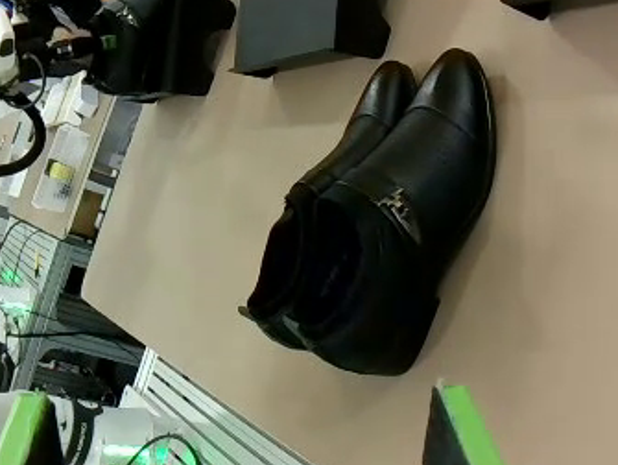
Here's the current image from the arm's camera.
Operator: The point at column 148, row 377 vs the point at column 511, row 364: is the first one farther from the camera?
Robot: yep
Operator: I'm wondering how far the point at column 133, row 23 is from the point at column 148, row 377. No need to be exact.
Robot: 62 cm
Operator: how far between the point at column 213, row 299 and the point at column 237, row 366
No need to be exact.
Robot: Roughly 11 cm.
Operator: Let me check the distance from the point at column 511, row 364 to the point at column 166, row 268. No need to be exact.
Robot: Around 58 cm.
